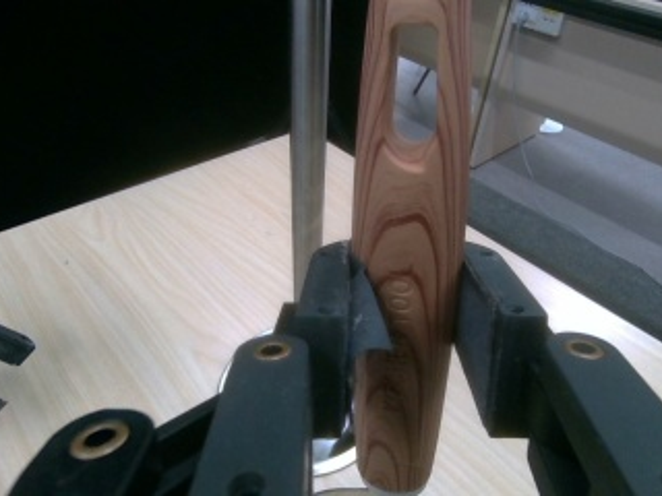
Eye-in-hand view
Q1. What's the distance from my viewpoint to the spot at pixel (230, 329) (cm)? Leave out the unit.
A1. 42.7

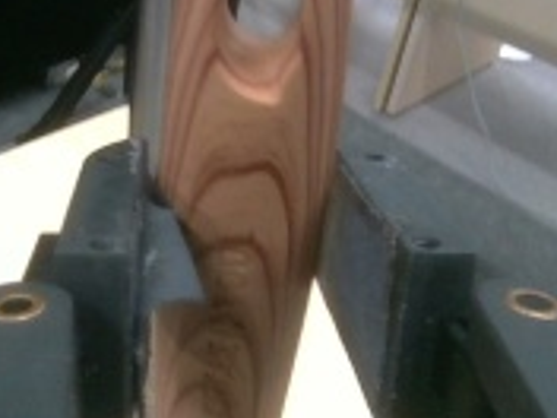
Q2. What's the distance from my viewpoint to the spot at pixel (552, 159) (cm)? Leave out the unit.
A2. 190.9

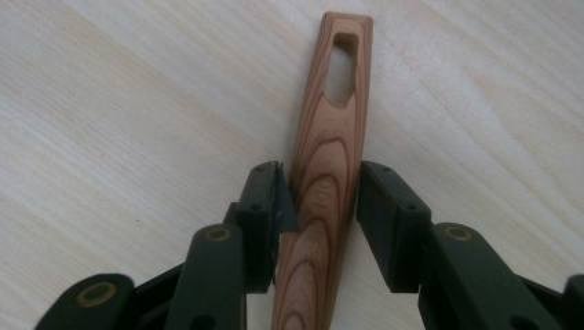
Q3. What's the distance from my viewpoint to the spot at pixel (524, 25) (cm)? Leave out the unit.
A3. 10.4

